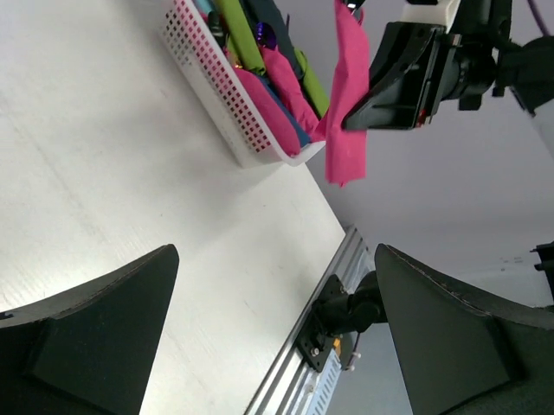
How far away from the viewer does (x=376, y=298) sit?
518 millimetres

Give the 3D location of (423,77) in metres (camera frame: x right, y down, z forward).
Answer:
(0.143, -0.134, 0.333)

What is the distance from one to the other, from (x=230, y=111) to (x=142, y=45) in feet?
0.538

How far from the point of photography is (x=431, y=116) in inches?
14.06

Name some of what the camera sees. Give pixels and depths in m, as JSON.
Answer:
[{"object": "basket", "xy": [227, 95], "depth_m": 0.515}, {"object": "pink roll", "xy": [346, 104], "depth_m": 0.328}]

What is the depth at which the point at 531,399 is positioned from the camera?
0.203 feet

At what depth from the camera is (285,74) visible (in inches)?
23.31

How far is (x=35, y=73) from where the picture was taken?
365mm

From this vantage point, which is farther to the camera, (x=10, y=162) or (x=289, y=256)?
(x=289, y=256)

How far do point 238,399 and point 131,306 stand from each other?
0.374m

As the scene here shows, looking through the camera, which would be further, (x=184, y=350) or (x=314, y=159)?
(x=314, y=159)

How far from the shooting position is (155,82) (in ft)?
1.649

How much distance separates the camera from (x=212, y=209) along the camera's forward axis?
19.75 inches

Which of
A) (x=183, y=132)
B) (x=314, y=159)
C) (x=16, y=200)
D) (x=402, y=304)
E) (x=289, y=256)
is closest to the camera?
(x=402, y=304)

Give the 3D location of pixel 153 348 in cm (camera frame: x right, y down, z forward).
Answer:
(-4.6, 5.0, 12.3)

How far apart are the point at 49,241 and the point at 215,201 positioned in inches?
9.17

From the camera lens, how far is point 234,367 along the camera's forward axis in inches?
16.99

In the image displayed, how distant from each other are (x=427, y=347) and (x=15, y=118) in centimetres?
40.6
